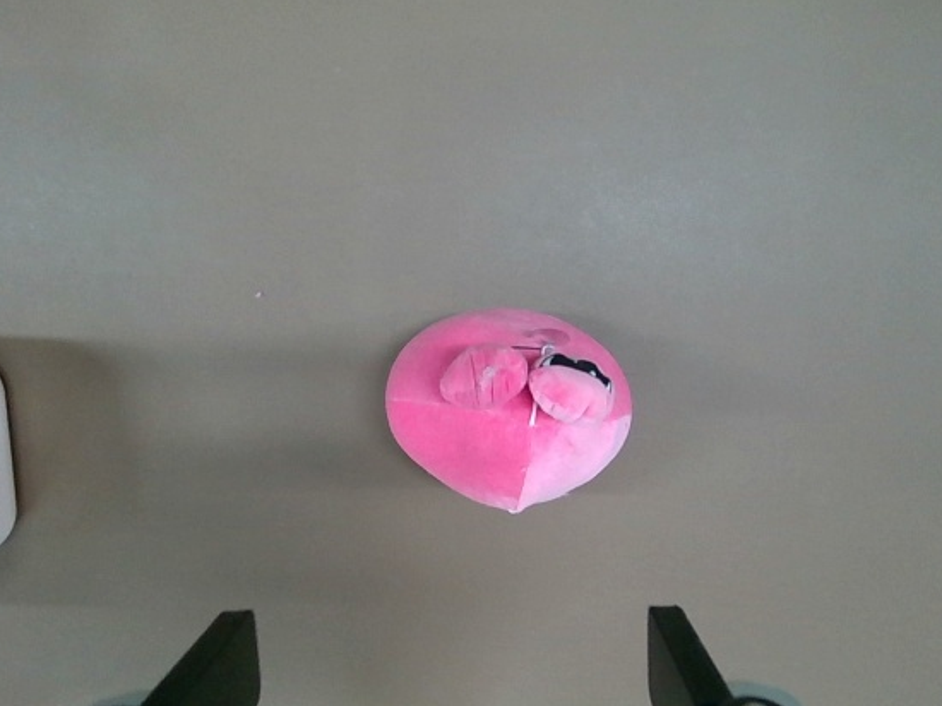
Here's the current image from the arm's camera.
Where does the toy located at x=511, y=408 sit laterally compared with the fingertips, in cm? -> right by 2.2 centimeters
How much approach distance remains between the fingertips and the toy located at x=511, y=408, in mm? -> about 267 millimeters
